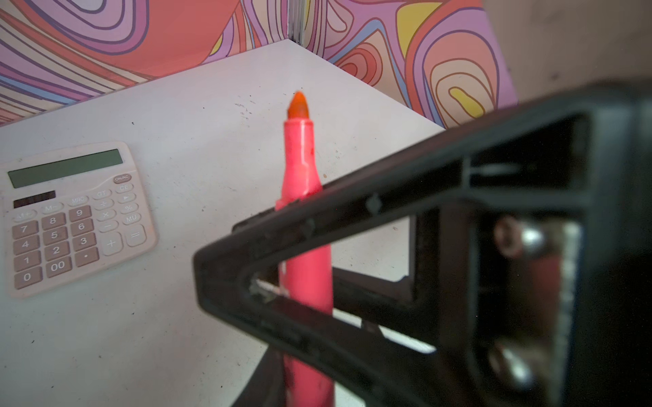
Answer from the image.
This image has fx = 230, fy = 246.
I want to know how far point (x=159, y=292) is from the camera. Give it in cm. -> It's about 24 cm away.
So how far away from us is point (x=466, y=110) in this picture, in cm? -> That's 54 cm.
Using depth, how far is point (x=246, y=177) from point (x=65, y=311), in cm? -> roughly 23 cm
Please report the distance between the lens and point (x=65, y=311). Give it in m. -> Point (x=65, y=311) sits about 0.22 m away.
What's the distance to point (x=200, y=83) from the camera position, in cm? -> About 46 cm.
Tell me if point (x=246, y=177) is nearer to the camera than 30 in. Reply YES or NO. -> YES
